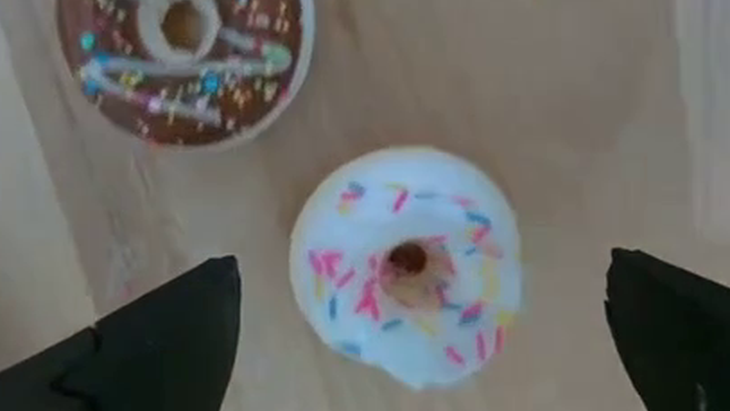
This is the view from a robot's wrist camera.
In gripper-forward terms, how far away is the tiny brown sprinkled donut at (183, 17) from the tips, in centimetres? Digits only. 1.0
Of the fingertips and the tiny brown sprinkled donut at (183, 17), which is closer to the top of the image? the tiny brown sprinkled donut at (183, 17)
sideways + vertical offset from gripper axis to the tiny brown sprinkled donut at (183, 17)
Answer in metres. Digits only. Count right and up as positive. -0.043, 0.045
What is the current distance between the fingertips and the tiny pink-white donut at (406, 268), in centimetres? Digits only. 1.0
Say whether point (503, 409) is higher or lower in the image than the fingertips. lower
